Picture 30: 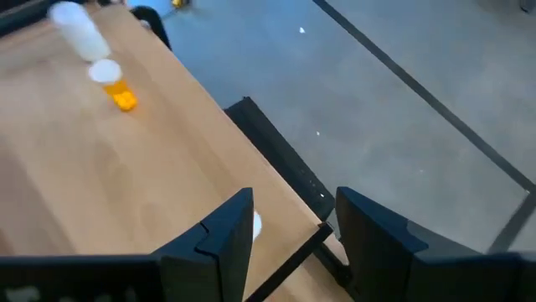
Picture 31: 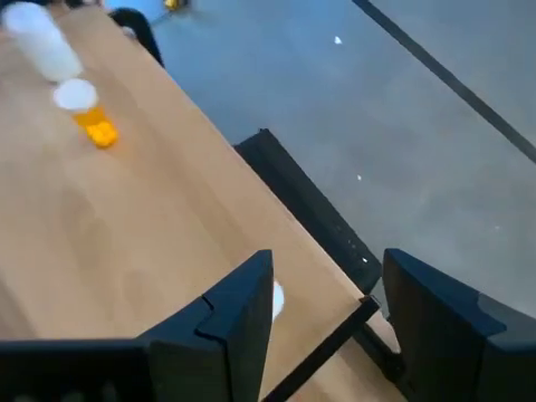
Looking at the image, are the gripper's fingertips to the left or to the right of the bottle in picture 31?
right
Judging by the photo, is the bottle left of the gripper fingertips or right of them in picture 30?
left
